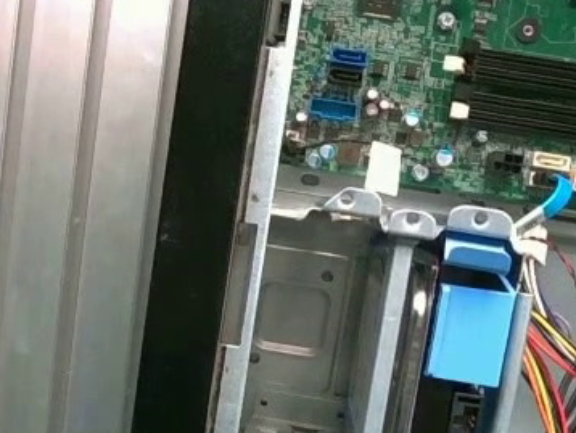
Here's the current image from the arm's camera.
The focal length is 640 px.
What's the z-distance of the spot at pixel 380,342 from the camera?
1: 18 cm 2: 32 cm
1
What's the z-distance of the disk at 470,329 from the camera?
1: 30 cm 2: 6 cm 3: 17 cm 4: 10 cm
3
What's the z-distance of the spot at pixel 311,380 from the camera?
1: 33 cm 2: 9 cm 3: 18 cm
1
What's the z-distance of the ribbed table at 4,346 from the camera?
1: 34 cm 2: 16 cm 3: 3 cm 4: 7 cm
1
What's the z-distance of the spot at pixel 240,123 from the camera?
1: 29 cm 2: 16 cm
2
